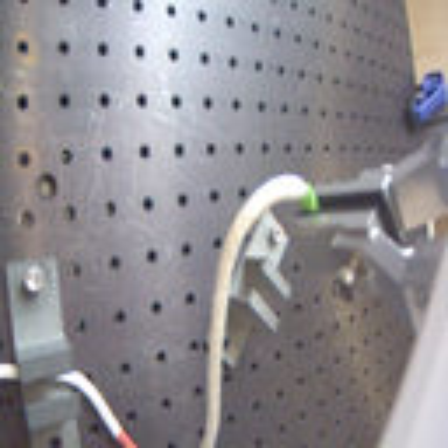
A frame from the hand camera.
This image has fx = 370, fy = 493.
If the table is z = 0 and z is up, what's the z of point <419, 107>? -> Measured up from the table, point <419, 107> is at 17 mm.
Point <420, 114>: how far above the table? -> Relative to the table, the height of point <420, 114> is 20 mm.
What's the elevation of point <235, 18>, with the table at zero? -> Point <235, 18> is 0 mm above the table.
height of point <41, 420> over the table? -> Point <41, 420> is 22 mm above the table.
